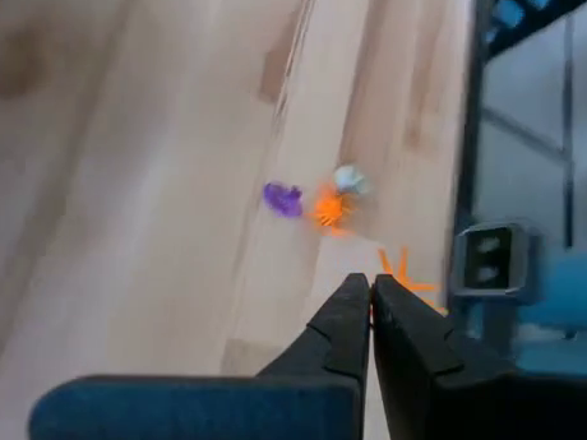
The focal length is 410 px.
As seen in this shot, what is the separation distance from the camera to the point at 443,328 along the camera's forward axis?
7.1 cm

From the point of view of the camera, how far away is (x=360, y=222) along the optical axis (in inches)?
9.64

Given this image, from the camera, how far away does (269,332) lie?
0.689 ft

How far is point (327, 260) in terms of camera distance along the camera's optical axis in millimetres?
231

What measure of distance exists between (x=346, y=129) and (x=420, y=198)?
0.068 m

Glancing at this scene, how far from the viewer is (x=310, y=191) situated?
234 mm

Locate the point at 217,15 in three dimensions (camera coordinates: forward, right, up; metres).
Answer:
(0.229, -0.041, 0.111)

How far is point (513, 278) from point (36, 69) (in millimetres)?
254

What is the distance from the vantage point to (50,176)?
18.2cm

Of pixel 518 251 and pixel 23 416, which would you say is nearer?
pixel 23 416

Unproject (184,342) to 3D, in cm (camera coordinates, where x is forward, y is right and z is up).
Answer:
(19.2, -4.9, -5.6)

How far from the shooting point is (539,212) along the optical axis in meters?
1.620

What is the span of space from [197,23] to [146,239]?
117 millimetres

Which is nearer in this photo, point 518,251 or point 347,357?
point 347,357

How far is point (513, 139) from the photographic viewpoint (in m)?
1.637

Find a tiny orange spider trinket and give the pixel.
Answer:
(402,272)

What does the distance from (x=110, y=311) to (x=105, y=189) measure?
0.175 feet
